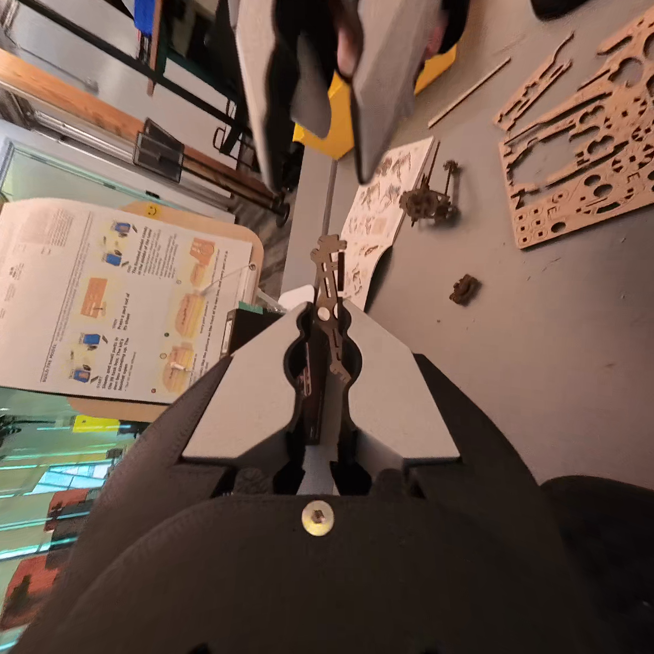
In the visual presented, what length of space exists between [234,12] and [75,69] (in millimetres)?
5846

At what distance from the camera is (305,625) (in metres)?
0.039

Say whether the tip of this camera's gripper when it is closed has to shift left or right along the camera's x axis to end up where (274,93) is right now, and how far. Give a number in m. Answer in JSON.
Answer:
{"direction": "left", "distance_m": 0.020}

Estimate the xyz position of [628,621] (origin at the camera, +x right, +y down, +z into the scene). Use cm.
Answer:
(17.4, 17.0, 15.9)

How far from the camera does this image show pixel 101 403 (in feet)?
1.302

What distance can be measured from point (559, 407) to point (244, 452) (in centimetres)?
25.6

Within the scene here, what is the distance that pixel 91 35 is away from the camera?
4.381ft

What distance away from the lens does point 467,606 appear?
0.040 meters

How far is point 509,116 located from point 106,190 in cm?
449.8

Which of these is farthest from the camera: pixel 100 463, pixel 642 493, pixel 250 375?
pixel 100 463

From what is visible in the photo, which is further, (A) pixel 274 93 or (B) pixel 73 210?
(B) pixel 73 210

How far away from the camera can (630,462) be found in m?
0.182

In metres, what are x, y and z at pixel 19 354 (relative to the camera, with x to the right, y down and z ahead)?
(-0.428, 0.038, 0.382)

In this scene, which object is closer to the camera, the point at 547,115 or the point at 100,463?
the point at 547,115

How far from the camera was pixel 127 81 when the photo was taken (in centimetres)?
390.5

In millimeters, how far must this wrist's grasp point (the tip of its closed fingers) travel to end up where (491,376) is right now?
200

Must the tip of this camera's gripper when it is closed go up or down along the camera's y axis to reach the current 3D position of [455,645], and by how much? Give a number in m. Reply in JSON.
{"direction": "down", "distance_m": 0.058}

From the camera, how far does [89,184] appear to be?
3303 millimetres

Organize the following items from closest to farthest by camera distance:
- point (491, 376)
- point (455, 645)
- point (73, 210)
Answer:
point (455, 645), point (491, 376), point (73, 210)

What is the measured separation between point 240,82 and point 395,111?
282.1 cm

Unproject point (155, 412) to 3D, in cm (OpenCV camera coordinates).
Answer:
(-26.0, 13.0, 41.5)

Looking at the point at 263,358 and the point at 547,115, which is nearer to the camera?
the point at 263,358

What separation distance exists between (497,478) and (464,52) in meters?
0.526

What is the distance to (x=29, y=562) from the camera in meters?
2.672

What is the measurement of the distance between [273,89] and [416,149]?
0.375 m

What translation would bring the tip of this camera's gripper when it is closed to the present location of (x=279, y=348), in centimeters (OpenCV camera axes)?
(-1.6, 2.2, -5.4)

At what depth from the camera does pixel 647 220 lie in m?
0.199
